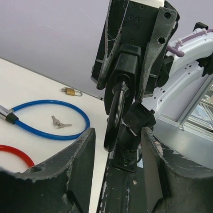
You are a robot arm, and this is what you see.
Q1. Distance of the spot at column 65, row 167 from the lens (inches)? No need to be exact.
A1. About 3 inches.

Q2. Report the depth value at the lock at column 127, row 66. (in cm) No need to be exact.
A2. About 16 centimeters.

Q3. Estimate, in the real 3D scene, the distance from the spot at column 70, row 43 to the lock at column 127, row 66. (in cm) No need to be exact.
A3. About 67 centimeters.

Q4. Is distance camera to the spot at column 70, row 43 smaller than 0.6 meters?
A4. No.

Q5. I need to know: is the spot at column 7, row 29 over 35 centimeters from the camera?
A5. Yes.

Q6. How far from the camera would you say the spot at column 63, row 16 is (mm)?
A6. About 722 millimeters.

